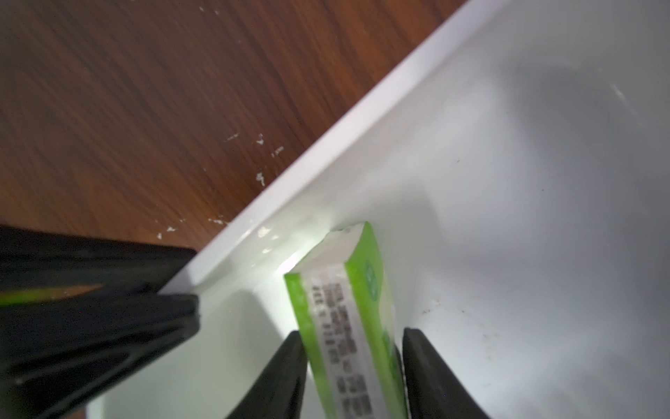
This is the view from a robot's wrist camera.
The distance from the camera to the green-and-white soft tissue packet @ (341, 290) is 7 cm.
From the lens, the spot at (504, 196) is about 12 cm away.
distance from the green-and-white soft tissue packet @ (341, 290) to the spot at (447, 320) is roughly 9 cm
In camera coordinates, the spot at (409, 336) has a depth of 9 cm.
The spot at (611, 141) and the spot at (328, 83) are 13 cm apart.
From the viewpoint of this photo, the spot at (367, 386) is 7 cm away.
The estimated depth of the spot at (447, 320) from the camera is 13 cm.
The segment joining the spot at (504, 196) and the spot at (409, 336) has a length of 8 cm.
